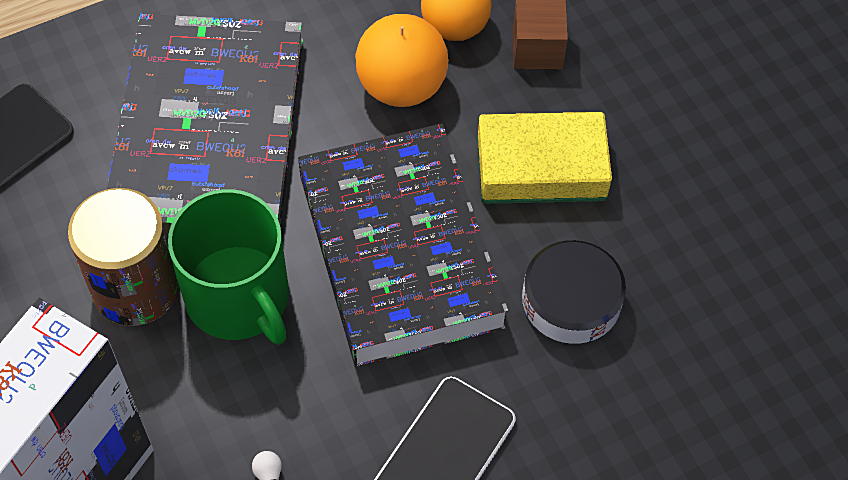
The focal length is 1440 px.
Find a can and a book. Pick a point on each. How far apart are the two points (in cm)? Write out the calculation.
Can: at (573, 291), depth ≈ 119.7 cm
Book: at (207, 110), depth ≈ 129.1 cm
Difference in the image plane ≈ 35.6 cm
Depth difference = 129.1 - 119.7 = 9.4 cm
Total distance = √(difference in the image plane² + depth difference²) = √(35.6² + 9.4²) = 36.8 cm
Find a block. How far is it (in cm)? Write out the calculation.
Pixel: (539, 34)
Edge pixels: (513, 34), (566, 34)
Size in pixels = 566 - 513 = 53 px
Real size ≈ 4.8 cm
Distance from the camera = focal length × real size / size in pixels = 1440 × 4.8 / 53 = 130.4 cm
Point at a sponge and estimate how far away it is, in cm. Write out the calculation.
Pixel: (543, 157)
Edge pixels: (479, 159), (608, 156)
Size in pixels = √((608 - 479)² + (159 - 156)²) = 129 px
Real size ≈ 11.3 cm
Distance from the camera = focal length × real size / size in pixels = 1440 × 11.3 / 129 = 126.1 cm
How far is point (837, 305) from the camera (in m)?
1.234
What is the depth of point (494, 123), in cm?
127.6
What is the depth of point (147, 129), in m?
1.280
